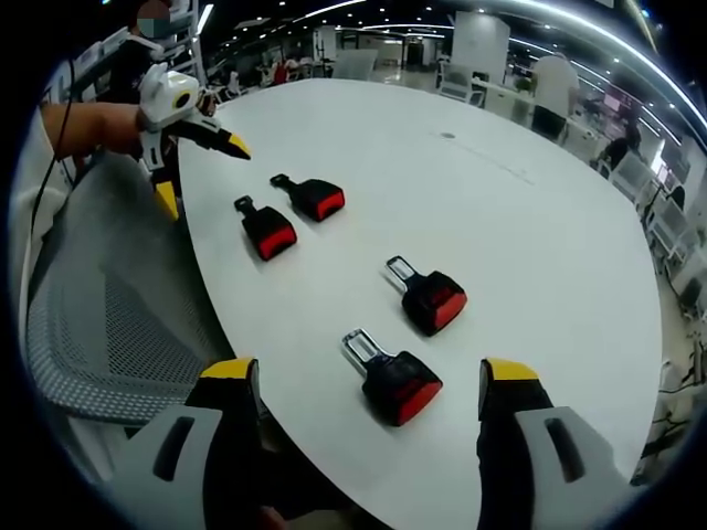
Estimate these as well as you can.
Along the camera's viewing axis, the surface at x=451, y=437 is 14.8cm out.
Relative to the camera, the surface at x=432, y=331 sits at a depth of 20.6cm.
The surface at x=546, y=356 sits 18.7cm from the camera.
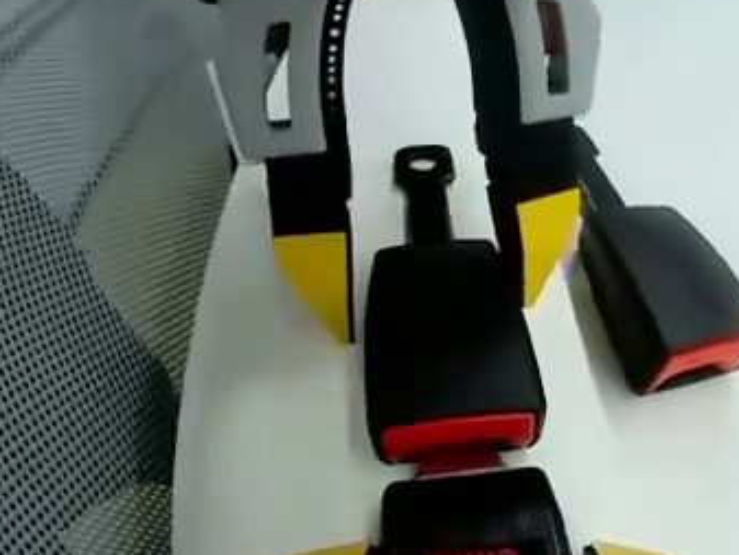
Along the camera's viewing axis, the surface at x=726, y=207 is 19.9cm out.
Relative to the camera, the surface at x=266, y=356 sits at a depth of 18.1cm.
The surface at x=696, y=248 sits 14.8cm from the camera.
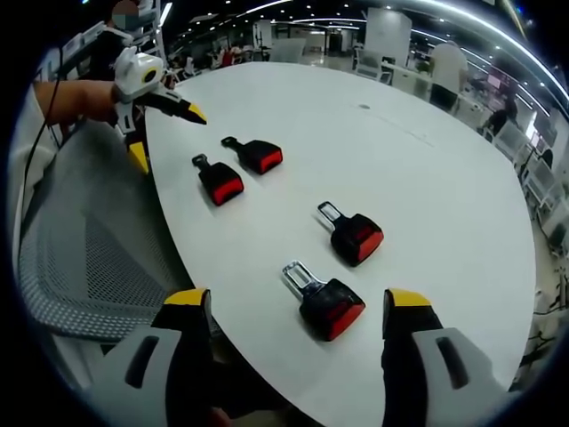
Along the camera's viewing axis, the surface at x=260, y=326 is 16.5cm out.
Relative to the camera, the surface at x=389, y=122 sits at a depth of 46.0cm.
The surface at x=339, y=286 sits 16.8cm from the camera.
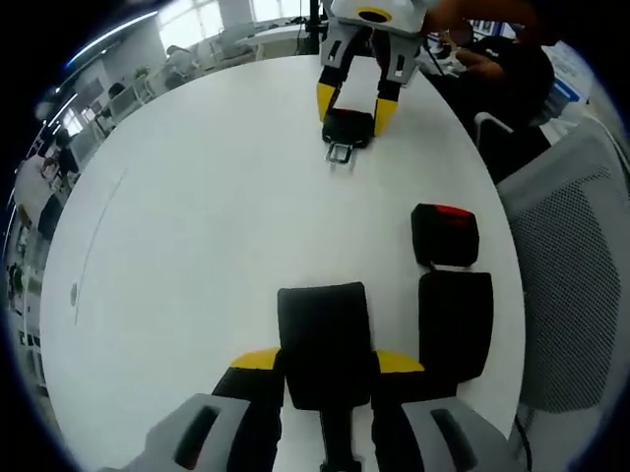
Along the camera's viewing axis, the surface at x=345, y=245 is 15.3cm out.
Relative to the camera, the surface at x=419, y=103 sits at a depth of 25.0cm.
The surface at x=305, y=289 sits 10.8cm from the camera.
